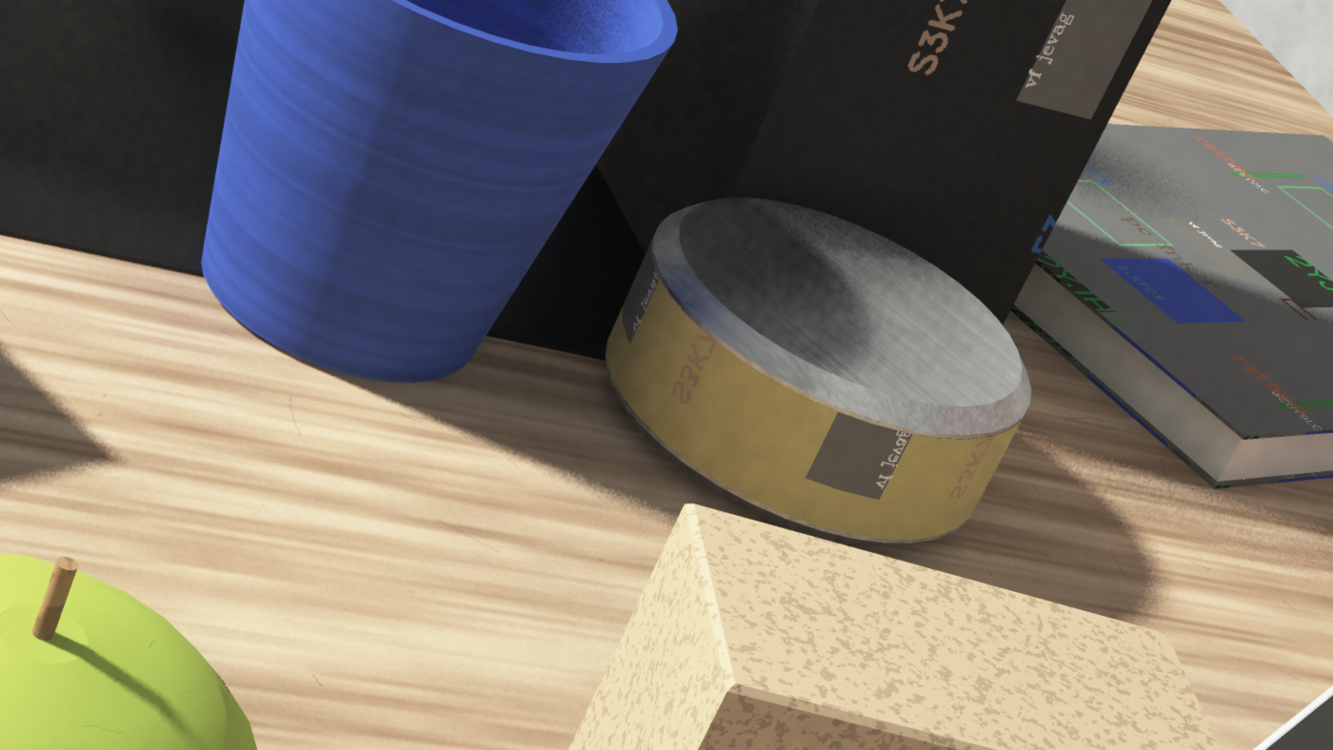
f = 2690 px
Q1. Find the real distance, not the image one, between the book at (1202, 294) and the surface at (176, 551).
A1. About 13.1in

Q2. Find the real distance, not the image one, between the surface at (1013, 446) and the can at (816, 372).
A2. About 4.2in

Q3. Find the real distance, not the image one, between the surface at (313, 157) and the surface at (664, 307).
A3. About 3.2in

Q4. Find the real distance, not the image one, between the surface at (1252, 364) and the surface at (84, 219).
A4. About 11.6in

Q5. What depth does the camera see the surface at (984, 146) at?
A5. About 23.5in

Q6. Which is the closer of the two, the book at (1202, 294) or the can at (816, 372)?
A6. The can

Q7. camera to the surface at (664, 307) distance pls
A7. About 21.1in

